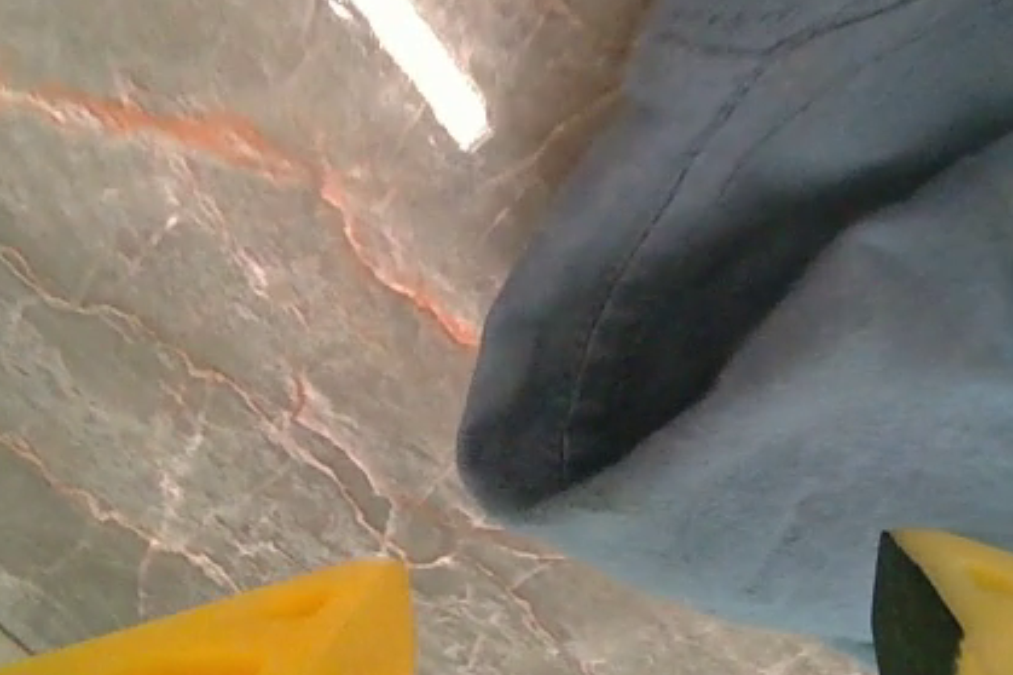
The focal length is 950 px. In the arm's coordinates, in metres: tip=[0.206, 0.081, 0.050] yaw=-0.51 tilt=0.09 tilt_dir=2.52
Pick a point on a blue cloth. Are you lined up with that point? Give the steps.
Blue cloth: at (987, 221)
Going straight down, the gripper lands at: (652, 486)
Offset right in the image ≈ 0.036 m
Offset up in the image ≈ 0.027 m
Image right, in the arm's axes = (cos(yaw), sin(yaw)) = (cos(-0.51), sin(-0.51)) = (0.873, -0.488)
Image up, in the arm's axes = (-sin(yaw), cos(yaw)) = (0.488, 0.873)
Move = offset right · image right + offset up · image up = 0.036 · (0.873, -0.488) + 0.027 · (0.488, 0.873) = (0.045, 0.006) m
Target = tip + move = (0.206, 0.081) + (0.045, 0.006) = (0.251, 0.087) m
Length of the move = √(0.045² + 0.006²) = 0.045 m
Lined up (within 0.02 m)? 0.045 ≥ 0.02, so no
